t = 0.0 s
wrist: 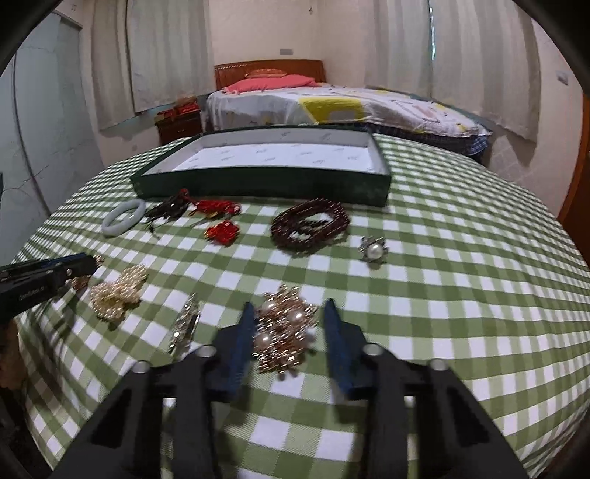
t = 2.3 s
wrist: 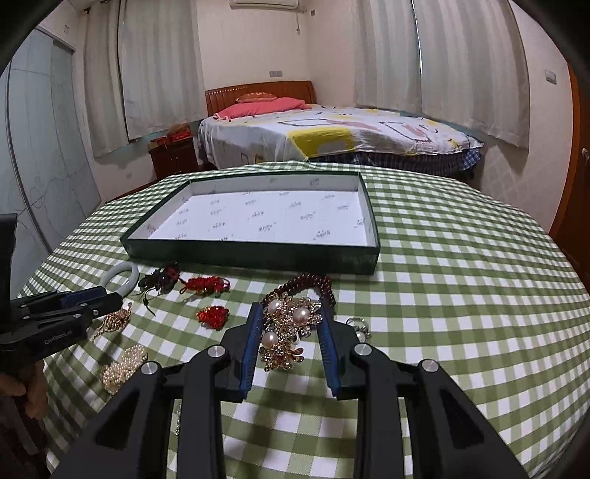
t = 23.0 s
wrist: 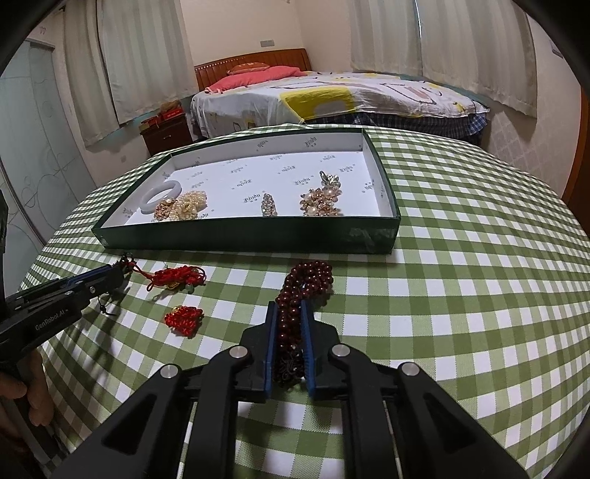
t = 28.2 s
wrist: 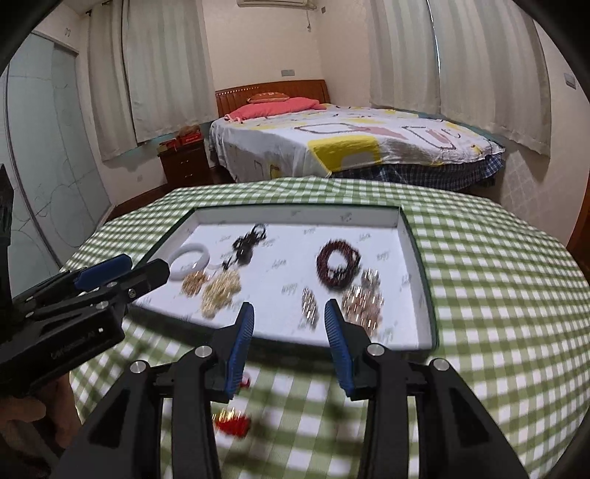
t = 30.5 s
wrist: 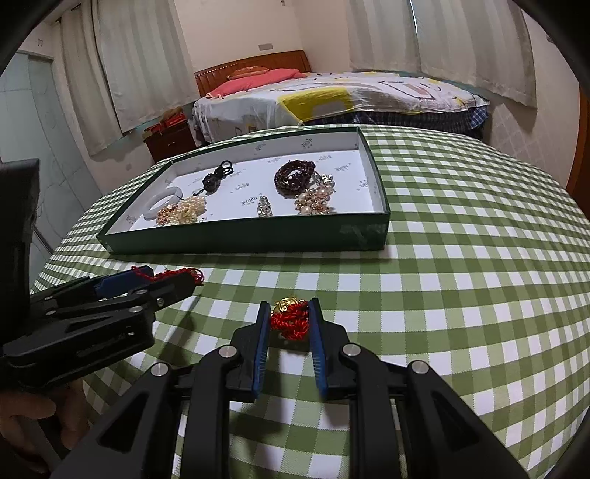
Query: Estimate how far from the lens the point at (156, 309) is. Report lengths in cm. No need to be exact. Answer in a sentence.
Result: The camera is separated from the point at (156, 309) by 11 cm.
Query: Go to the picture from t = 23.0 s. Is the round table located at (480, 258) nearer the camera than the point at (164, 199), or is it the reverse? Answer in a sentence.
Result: Checking the round table located at (480, 258) against the point at (164, 199), the one with less depth is the round table located at (480, 258).
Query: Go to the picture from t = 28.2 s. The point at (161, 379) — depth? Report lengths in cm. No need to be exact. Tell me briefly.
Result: The depth of the point at (161, 379) is 6 cm.
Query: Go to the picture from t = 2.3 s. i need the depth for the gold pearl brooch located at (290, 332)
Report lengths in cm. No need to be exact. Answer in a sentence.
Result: The estimated depth of the gold pearl brooch located at (290, 332) from the camera is 11 cm.
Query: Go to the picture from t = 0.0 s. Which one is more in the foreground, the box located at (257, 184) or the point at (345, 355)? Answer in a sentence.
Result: Between the box located at (257, 184) and the point at (345, 355), the one closer to the camera is the point at (345, 355).
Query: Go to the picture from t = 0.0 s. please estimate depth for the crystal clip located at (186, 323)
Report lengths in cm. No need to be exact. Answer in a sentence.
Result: The distance from the camera to the crystal clip located at (186, 323) is 12 cm.
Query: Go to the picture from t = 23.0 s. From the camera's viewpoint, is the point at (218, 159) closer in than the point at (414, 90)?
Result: yes
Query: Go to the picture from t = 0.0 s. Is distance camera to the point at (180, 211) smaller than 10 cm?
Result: no
